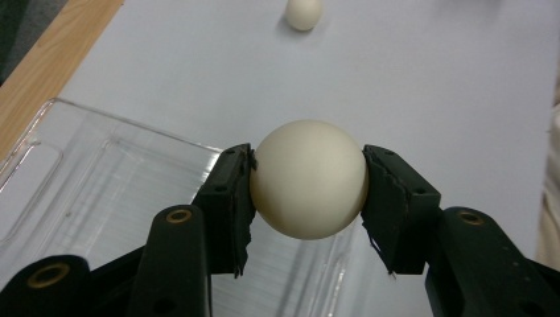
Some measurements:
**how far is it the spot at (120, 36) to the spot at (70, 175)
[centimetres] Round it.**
17 cm

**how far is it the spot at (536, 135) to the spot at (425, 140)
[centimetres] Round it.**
11 cm

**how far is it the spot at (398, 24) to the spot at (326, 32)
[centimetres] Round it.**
8 cm

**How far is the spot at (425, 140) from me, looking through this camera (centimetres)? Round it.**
28 cm

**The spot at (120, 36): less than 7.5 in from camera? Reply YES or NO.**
NO

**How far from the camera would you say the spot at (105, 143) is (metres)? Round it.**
0.29 m

